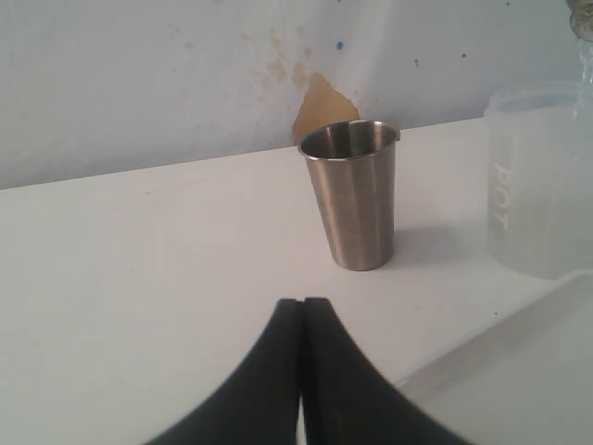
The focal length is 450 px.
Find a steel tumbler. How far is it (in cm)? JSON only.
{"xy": [352, 194], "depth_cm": 38.9}
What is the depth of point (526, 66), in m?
0.719
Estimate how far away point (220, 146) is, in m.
0.806
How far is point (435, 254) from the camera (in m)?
0.447
